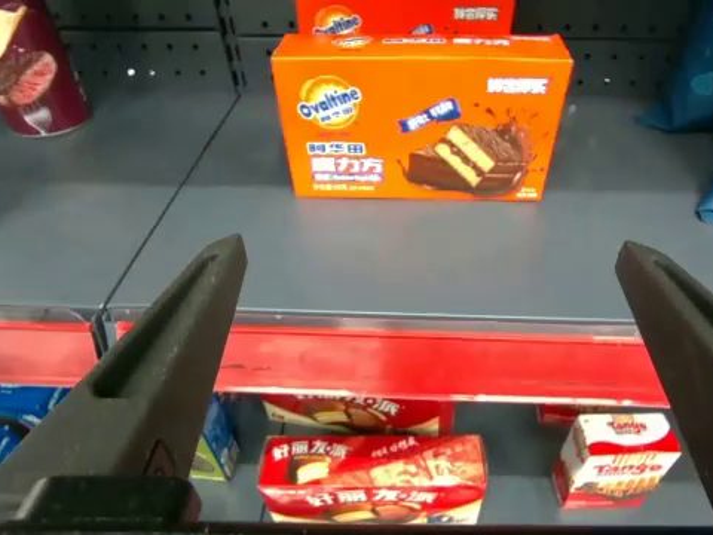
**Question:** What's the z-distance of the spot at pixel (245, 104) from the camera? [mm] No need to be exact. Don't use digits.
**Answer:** Four hundred seventy-two millimetres.

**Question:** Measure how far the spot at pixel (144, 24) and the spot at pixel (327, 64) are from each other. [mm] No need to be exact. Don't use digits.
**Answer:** Two hundred ninety-six millimetres.

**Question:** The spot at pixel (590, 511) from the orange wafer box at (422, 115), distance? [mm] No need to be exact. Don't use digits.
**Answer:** Five hundred sixty-one millimetres.

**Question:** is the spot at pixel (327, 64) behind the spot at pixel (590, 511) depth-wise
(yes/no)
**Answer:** No.

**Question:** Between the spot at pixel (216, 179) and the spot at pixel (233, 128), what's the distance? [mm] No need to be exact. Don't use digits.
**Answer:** Seventy-six millimetres.

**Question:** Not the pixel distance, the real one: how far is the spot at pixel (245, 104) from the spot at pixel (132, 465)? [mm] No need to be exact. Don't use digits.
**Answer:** Four hundred forty-six millimetres.

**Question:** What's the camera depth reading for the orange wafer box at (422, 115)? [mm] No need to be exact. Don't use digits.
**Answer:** Three hundred twelve millimetres.

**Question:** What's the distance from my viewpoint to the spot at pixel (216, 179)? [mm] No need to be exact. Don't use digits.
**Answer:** Three hundred eighty-eight millimetres.

